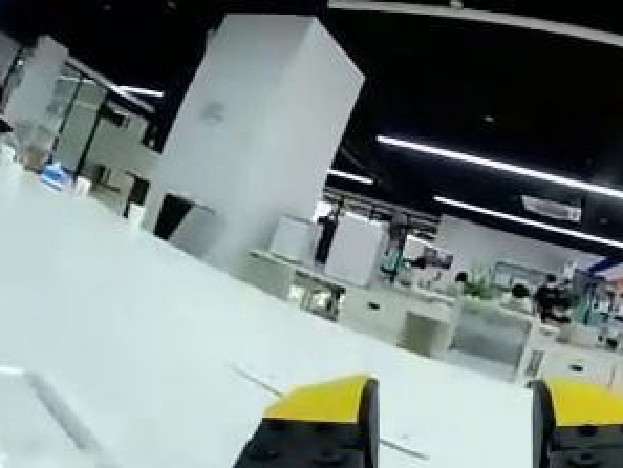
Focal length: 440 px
### Find the distance between the strip at (407, 448) and the camera. Roughly is fine. Spell it out.
Forty-six centimetres.

### what's the real distance the strip at (407, 448) to the white table at (158, 288)
Roughly is fine. Spell it out.
Sixty centimetres.

### Please verify whether the lens is less than 780 centimetres from the spot at pixel (282, 139). True or false?
True.

### Which one is closer to the lens, the spot at pixel (248, 219) or the spot at pixel (510, 250), in this image?
The spot at pixel (248, 219).

### Looking at this photo, what's the depth of the spot at pixel (170, 410)? Roughly is fine. Spell it out.
Thirty-nine centimetres.

